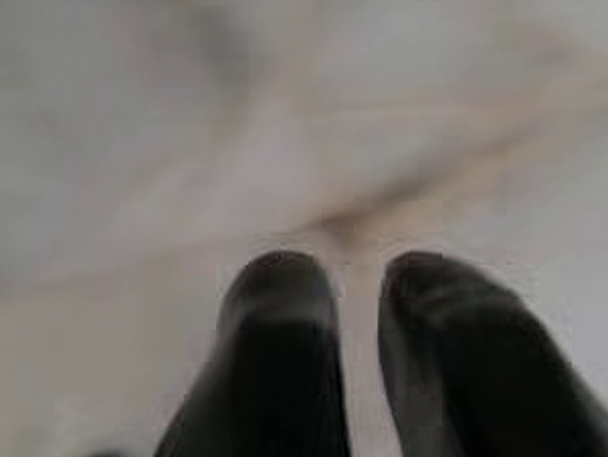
Work out how far the surface at (223, 31) is from the camera's viewpoint.
Answer: Its depth is about 30.2 inches.
Report the depth value at the surface at (97, 162).
Answer: 29.7 inches, roughly.
what is distance of the surface at (427, 225) to the camera
Answer: Approximately 25.6 inches.
From the camera, how far is the surface at (19, 65)?
Answer: It's about 30.7 inches away.
how far the surface at (354, 61) from the surface at (97, 162)
Answer: 10.1 inches
Depth of the surface at (354, 61) from the viewer?
Answer: Approximately 28.9 inches.
